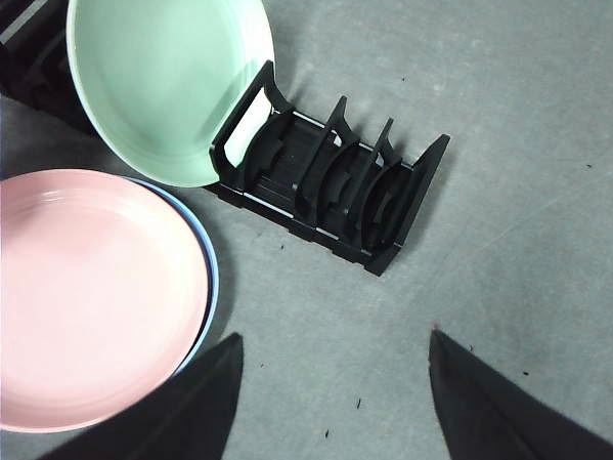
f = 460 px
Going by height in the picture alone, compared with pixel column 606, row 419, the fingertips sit higher.
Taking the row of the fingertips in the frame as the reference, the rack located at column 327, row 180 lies above it.
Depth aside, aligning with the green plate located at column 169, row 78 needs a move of 0.140 metres left and 0.055 metres up.
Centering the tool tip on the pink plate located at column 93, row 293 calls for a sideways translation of 0.201 metres left.
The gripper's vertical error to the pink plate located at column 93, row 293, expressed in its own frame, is 0.111 metres down.
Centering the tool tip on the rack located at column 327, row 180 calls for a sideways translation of 0.008 metres left.
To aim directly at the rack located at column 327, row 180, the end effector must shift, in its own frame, down.
